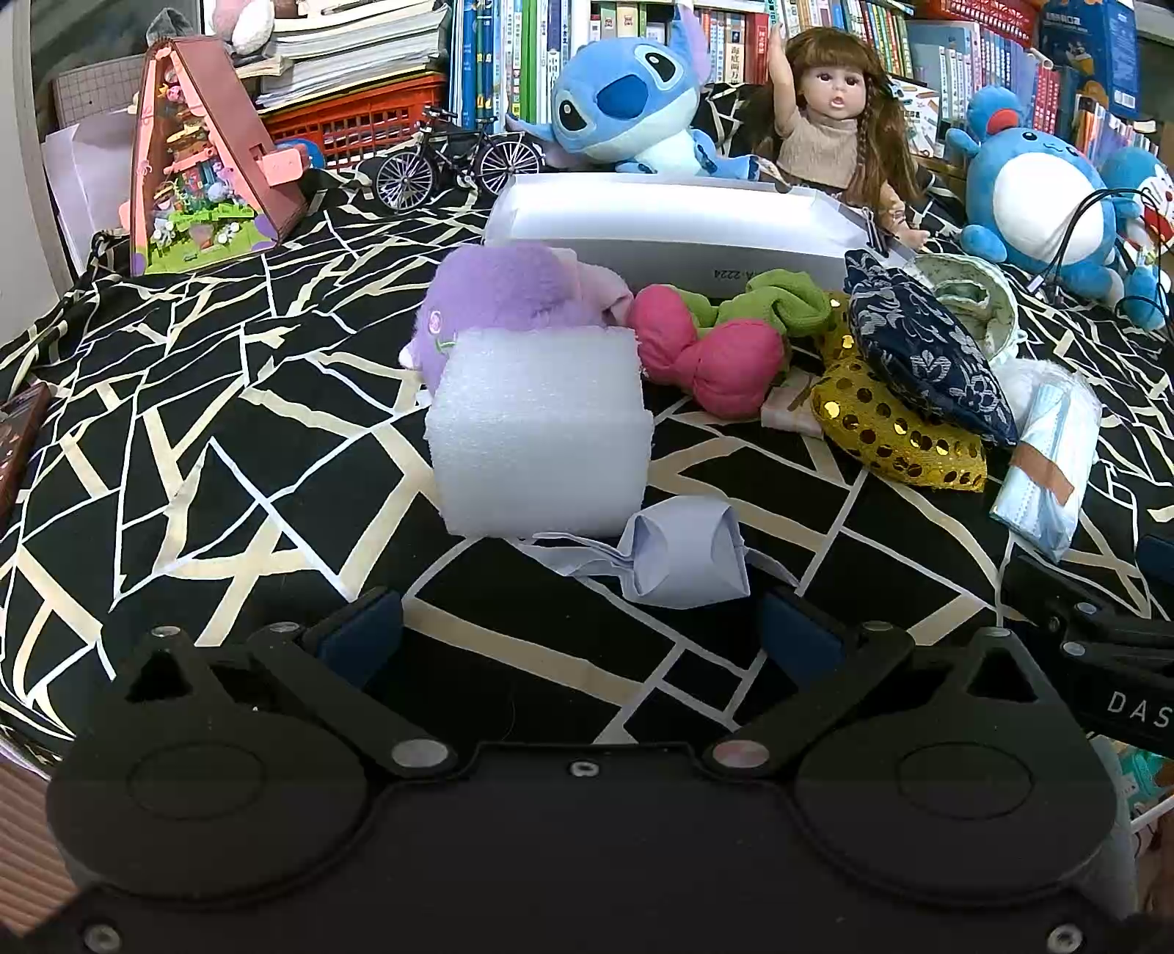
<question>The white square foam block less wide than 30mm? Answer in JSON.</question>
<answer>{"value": false}</answer>
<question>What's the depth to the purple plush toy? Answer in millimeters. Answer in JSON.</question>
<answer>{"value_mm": 200}</answer>
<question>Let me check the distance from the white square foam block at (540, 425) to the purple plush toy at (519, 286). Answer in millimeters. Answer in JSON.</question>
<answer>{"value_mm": 79}</answer>
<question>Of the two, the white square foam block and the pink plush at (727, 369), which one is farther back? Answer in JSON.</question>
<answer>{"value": "pink plush"}</answer>
